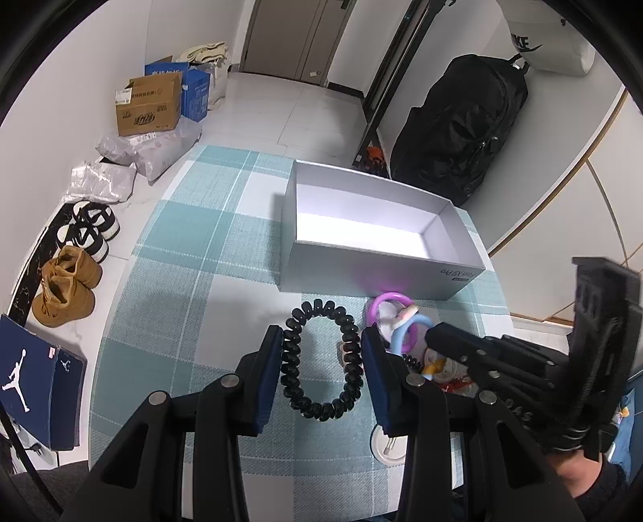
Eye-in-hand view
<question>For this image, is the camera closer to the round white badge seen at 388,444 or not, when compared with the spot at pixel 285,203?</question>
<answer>yep</answer>
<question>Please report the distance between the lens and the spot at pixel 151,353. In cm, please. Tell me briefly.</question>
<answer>Roughly 13.8cm.</answer>
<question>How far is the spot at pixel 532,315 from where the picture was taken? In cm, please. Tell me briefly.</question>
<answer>Close to 75.5cm.</answer>
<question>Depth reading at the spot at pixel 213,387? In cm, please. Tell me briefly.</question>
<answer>Approximately 6.9cm.</answer>
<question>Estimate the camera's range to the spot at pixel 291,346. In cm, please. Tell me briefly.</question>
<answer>Maybe 11.0cm.</answer>
